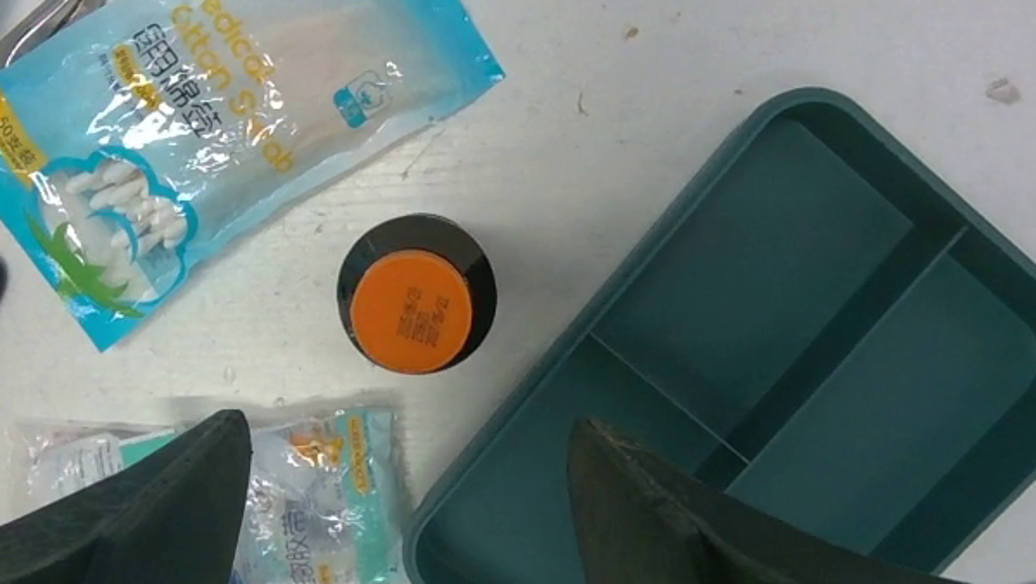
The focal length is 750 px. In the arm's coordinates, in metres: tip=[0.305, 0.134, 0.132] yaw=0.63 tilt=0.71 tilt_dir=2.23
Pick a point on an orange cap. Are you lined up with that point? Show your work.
Orange cap: at (416, 294)
Going straight down, the gripper lands at: (419, 330)
Offset right in the image: about 0.001 m
Offset up in the image: about 0.024 m
Image right, in the arm's axes = (cos(yaw), sin(yaw)) = (cos(0.63), sin(0.63)) = (0.808, 0.589)
Image up, in the arm's axes = (-sin(yaw), cos(yaw)) = (-0.589, 0.808)
Move = offset right * image right + offset up * image up = 0.001 * (0.808, 0.589) + 0.024 * (-0.589, 0.808) = (-0.013, 0.020) m
Target = tip + move = (0.305, 0.134) + (-0.013, 0.020) = (0.292, 0.154) m
Length of the move = sqrt((-0.013)^2 + 0.020^2) = 0.024 m
Lined up (within 0.02 m)? 0.024 >= 0.02, so no
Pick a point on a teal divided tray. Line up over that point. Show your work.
Teal divided tray: at (802, 268)
Going straight down, the gripper lands at: (419, 330)
Offset right in the image: about 0.137 m
Offset up in the image: about 0.024 m
Image right, in the arm's axes = (cos(yaw), sin(yaw)) = (cos(0.63), sin(0.63)) = (0.808, 0.589)
Image up, in the arm's axes = (-sin(yaw), cos(yaw)) = (-0.589, 0.808)
Move = offset right * image right + offset up * image up = 0.137 * (0.808, 0.589) + 0.024 * (-0.589, 0.808) = (0.097, 0.100) m
Target = tip + move = (0.305, 0.134) + (0.097, 0.100) = (0.402, 0.234) m
Length of the move = sqrt(0.097^2 + 0.100^2) = 0.139 m
Lined up to begin with (within 0.02 m)? 0.139 >= 0.02, so no
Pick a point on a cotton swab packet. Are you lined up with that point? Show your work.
Cotton swab packet: at (195, 104)
Going straight down, the gripper lands at: (419, 330)
Offset right in the image: about -0.071 m
Offset up in the image: about 0.077 m
Image right, in the arm's axes = (cos(yaw), sin(yaw)) = (cos(0.63), sin(0.63)) = (0.808, 0.589)
Image up, in the arm's axes = (-sin(yaw), cos(yaw)) = (-0.589, 0.808)
Move = offset right * image right + offset up * image up = -0.071 * (0.808, 0.589) + 0.077 * (-0.589, 0.808) = (-0.103, 0.020) m
Target = tip + move = (0.305, 0.134) + (-0.103, 0.020) = (0.202, 0.154) m
Length of the move = sqrt((-0.103)^2 + 0.020^2) = 0.105 m
Lined up (within 0.02 m)? 0.105 >= 0.02, so no
